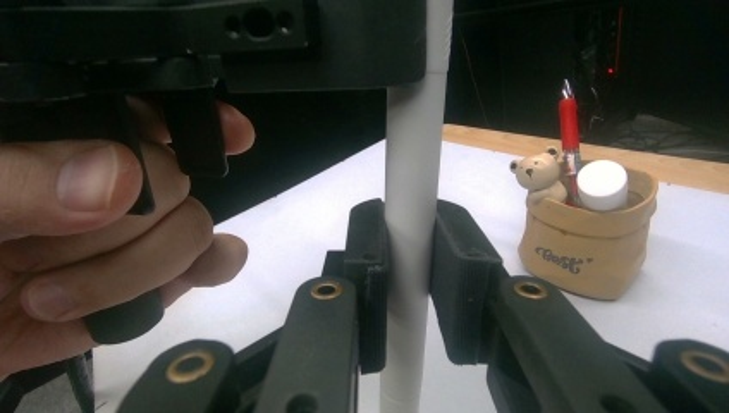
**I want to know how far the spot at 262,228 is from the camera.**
47 cm

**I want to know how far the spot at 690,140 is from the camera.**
163 cm

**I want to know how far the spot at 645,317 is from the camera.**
24 cm

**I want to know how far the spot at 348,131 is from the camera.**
139 cm

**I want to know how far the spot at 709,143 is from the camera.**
153 cm

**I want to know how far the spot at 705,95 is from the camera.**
145 cm

